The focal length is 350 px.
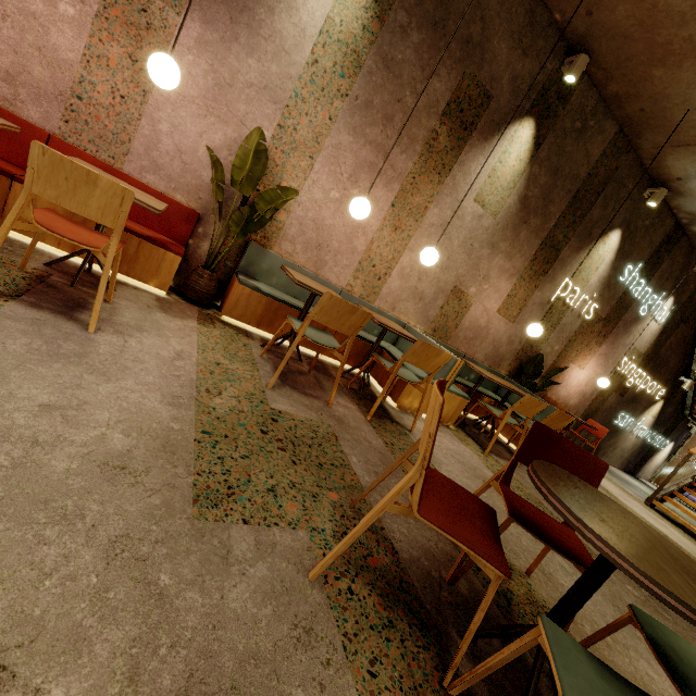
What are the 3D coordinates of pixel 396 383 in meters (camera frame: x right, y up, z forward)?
(0.55, -0.40, 3.97)

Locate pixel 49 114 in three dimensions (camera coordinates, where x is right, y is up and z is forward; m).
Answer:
(-2.44, 1.91, 2.84)

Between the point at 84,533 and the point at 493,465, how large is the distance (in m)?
3.73

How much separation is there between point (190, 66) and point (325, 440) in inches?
133

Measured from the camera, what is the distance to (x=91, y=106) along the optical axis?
2910 mm

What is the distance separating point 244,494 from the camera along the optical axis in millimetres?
1537

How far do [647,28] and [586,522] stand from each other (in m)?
5.05

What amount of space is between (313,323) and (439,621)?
2.92 m

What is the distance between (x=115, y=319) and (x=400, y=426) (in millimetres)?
2522

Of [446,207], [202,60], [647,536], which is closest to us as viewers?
[647,536]

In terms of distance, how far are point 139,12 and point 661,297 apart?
9053mm

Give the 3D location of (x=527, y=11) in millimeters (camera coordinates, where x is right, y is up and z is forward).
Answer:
(1984, 3710, 3836)

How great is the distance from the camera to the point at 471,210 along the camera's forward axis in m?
4.60

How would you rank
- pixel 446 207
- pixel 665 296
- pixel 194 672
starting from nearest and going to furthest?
pixel 194 672, pixel 446 207, pixel 665 296

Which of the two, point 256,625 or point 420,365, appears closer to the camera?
point 256,625

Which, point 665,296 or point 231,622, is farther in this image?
point 665,296

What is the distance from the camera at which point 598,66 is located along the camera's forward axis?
4.21 meters

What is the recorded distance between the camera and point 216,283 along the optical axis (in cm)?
353

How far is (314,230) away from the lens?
3979mm

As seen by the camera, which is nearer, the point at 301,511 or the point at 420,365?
the point at 301,511

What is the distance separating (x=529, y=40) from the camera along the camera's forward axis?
3.97 meters

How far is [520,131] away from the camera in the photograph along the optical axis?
4387mm

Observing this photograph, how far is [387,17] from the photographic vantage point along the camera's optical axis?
3.40 meters
